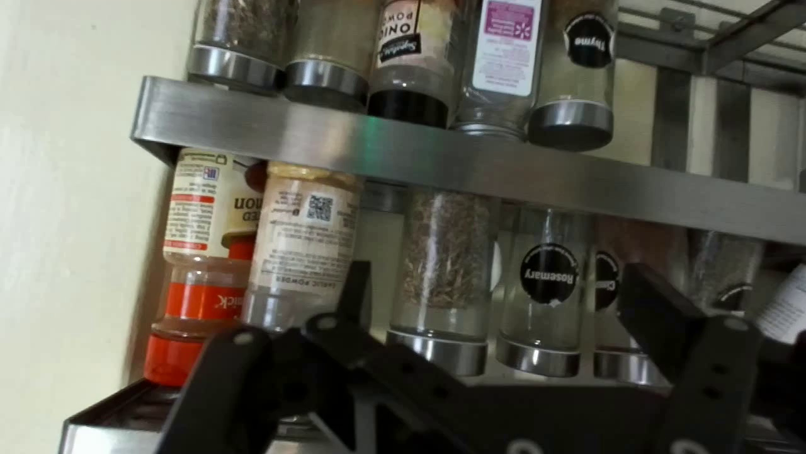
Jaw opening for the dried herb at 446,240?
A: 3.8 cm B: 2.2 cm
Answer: A
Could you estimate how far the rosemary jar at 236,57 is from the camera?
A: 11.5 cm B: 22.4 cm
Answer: B
